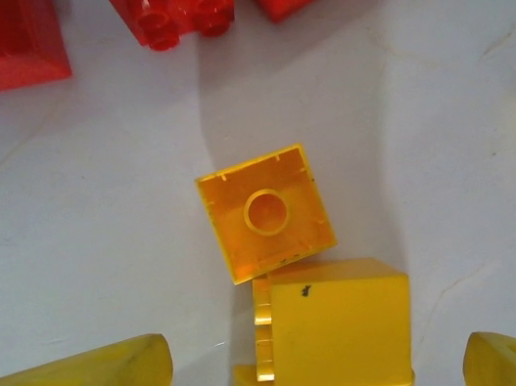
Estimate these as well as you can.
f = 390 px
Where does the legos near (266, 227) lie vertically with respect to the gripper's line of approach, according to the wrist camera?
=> Up: 0.020m.
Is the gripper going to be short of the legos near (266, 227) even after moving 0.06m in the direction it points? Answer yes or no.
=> No.
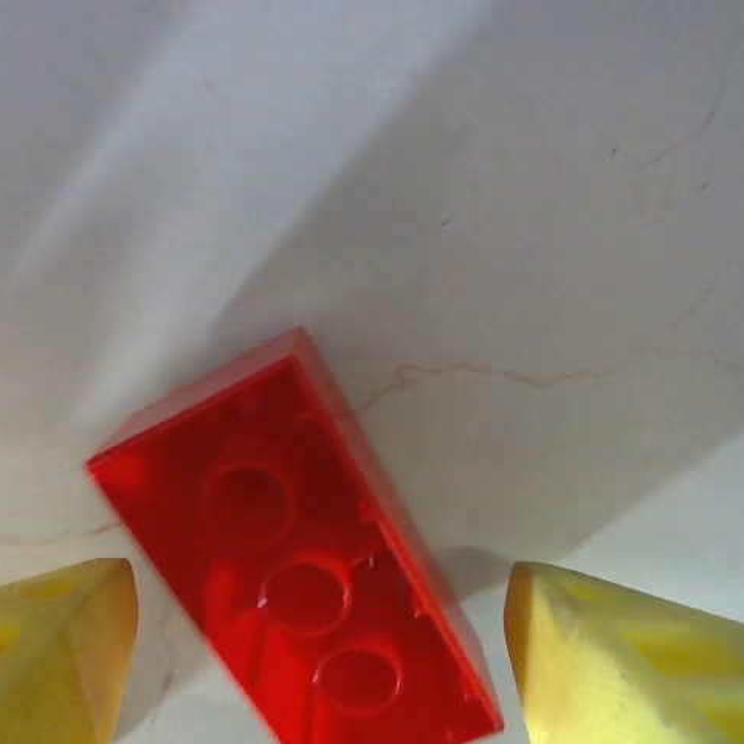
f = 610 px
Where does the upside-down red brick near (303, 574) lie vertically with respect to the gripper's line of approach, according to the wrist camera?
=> Up: 0.007m.
